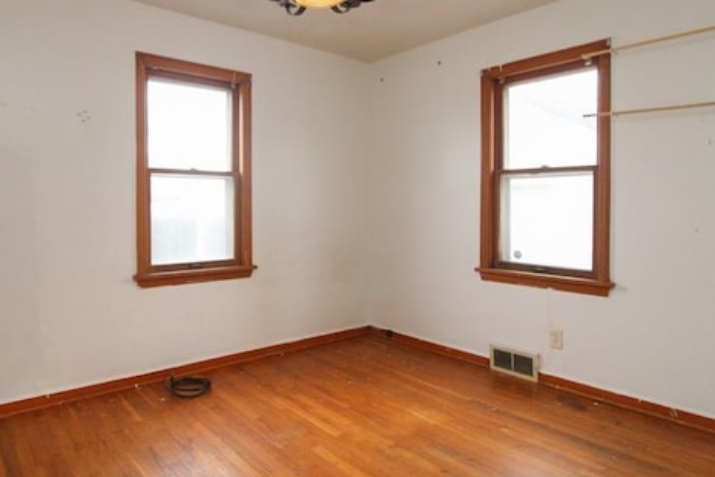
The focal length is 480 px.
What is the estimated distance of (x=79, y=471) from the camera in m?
2.18

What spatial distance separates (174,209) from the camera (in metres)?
3.49

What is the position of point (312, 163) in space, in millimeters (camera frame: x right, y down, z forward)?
(-422, -685, 4338)

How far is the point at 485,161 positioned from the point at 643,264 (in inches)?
50.8

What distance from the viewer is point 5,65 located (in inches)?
104

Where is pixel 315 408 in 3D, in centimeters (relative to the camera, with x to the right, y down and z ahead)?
(-27, 106, 302)

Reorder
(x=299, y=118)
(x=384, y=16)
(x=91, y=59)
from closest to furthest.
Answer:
(x=91, y=59), (x=384, y=16), (x=299, y=118)

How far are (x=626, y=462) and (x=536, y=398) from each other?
2.68 feet

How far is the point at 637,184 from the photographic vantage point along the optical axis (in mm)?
3144

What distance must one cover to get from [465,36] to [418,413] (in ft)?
9.53

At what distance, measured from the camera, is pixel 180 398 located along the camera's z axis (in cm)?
308

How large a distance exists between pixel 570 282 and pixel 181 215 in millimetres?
2809

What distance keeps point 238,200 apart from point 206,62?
109cm

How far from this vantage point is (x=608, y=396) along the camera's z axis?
130 inches

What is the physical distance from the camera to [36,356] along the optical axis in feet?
9.25

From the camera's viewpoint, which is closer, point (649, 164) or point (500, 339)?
point (649, 164)

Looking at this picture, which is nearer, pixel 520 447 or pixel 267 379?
pixel 520 447

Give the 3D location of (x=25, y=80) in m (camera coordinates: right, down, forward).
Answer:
(-2.01, -0.96, 2.72)

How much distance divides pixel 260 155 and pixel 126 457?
2411 mm

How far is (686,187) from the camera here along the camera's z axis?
2971 millimetres

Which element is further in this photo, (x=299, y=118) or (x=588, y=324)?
(x=299, y=118)

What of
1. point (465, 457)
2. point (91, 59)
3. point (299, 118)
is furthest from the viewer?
point (299, 118)

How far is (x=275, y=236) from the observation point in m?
4.07
